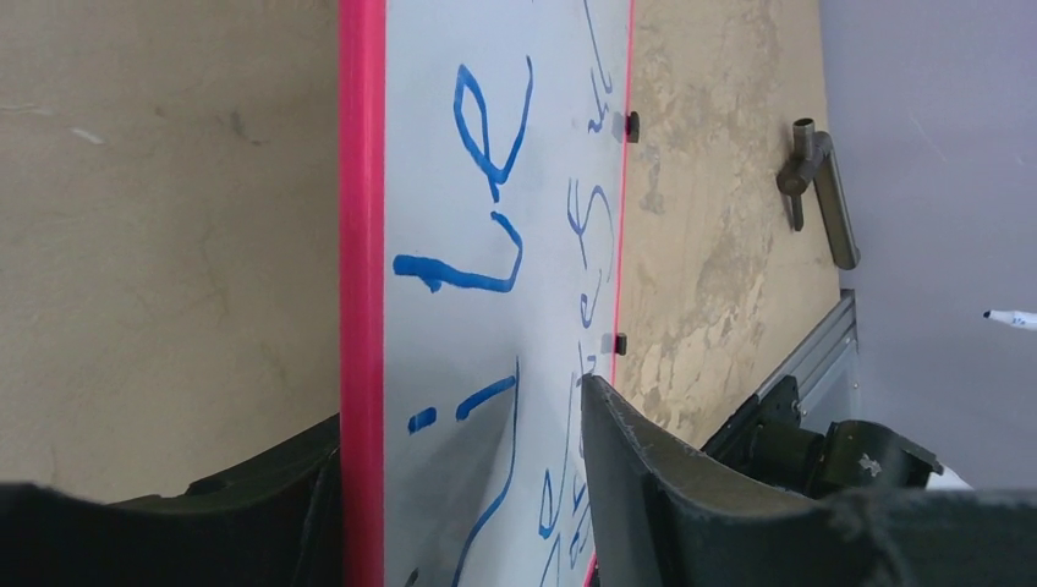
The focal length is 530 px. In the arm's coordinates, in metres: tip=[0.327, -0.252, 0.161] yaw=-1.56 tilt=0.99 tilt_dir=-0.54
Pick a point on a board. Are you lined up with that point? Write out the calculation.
Board: at (484, 94)
Spot straight below the gripper: (498, 384)
Error right in the picture ~ -0.023 m
Error up in the picture ~ 0.069 m
Picture right, in the arm's axes = (cos(yaw), sin(yaw)) = (cos(-1.56), sin(-1.56)) = (0.011, -1.000)
Picture up, in the arm's axes = (-sin(yaw), cos(yaw)) = (1.000, 0.011)
Move = error right * picture right + error up * picture up = -0.023 * (0.011, -1.000) + 0.069 * (1.000, 0.011) = (0.069, 0.024) m
New position = tip + move = (0.327, -0.252) + (0.069, 0.024) = (0.396, -0.228) m
Length of the move = sqrt(0.069**2 + 0.024**2) = 0.073 m
Lined up (within 0.02 m)? 0.073 >= 0.02, so no
